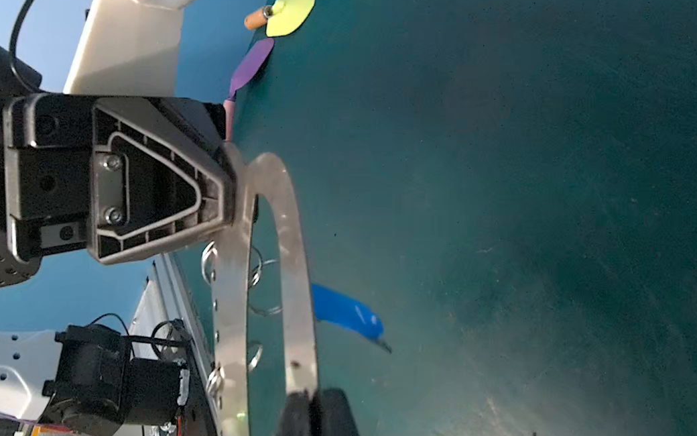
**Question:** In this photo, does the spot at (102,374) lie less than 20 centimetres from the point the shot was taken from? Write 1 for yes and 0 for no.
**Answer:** 0

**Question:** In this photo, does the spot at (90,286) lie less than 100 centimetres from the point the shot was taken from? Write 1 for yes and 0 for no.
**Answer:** 1

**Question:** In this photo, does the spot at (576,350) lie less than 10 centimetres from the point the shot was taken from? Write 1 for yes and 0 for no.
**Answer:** 0

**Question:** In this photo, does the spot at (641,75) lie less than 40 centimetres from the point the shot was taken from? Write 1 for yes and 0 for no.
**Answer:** 1

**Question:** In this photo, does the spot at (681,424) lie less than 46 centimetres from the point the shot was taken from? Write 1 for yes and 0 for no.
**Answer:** 1

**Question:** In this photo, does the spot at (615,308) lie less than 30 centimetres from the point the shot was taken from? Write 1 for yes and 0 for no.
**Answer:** 1

